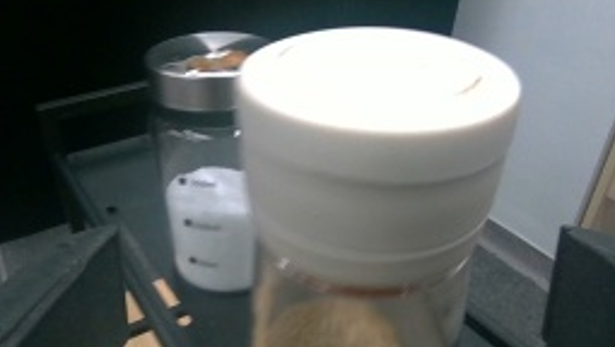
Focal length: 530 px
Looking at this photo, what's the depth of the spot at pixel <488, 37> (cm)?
The camera is separated from the spot at pixel <488, 37> by 165.3 centimeters.
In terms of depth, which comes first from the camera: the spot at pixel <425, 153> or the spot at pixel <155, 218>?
The nearer to the camera, of the spot at pixel <425, 153> and the spot at pixel <155, 218>, is the spot at pixel <425, 153>.
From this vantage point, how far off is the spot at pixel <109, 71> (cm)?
The camera's distance to the spot at pixel <109, 71> comes out to 128.1 centimeters.
